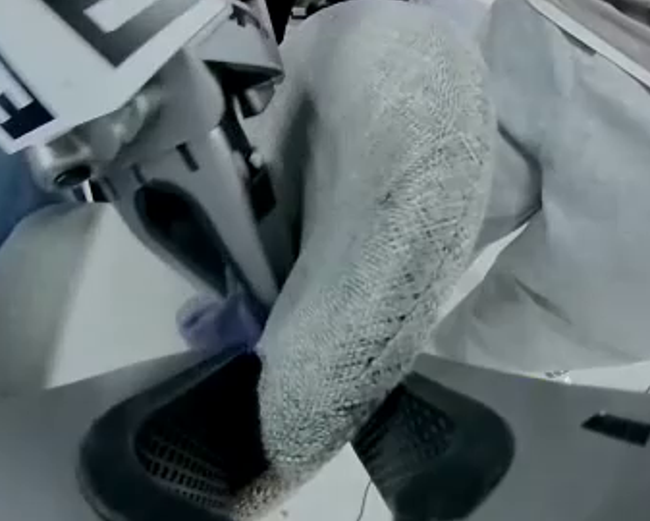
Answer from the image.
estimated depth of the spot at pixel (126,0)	0.049 m
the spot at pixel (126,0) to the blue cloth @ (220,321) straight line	0.143 m
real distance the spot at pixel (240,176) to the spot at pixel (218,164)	0.010 m
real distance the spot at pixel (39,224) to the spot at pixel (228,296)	0.513 m
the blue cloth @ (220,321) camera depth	0.148 m
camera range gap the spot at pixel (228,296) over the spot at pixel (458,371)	0.075 m
